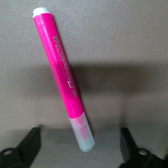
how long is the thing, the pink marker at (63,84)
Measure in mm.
Approx. 132 mm.
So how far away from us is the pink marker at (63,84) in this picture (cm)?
Approx. 13.0 cm.
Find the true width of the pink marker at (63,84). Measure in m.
Approx. 0.015 m.
